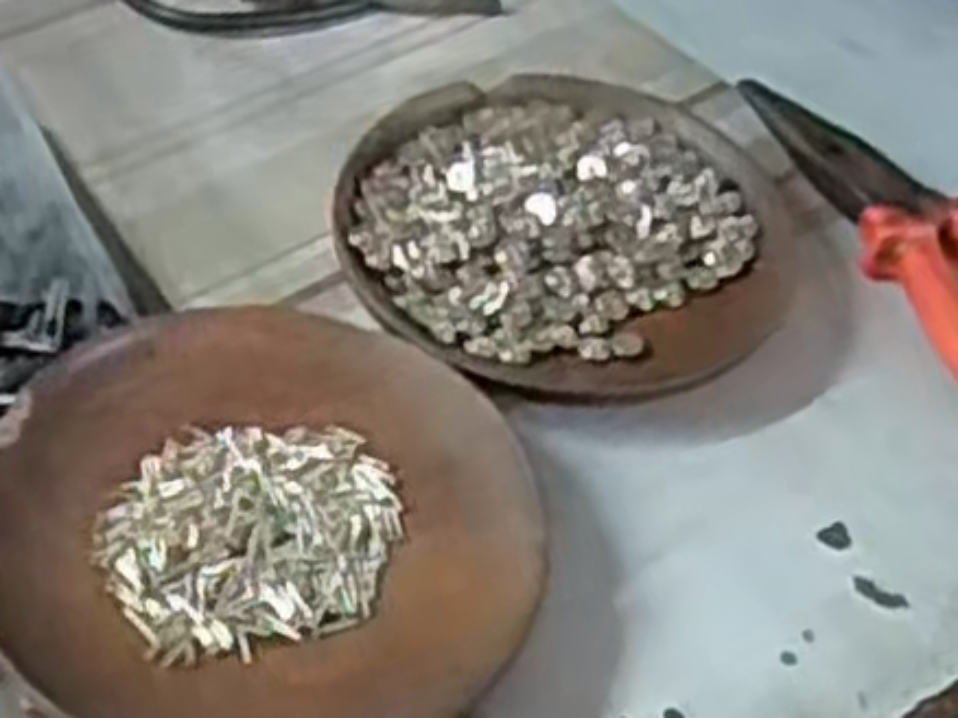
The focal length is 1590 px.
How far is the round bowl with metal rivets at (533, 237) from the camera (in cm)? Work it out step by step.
Edge pixels: (331, 237), (795, 237)
True size ≈ 12.0 cm
Size in pixels = 795 − 331 = 464 px
Depth = focal length × true size ÷ size in pixels = 1590 × 12.0 ÷ 464 = 41.1 cm
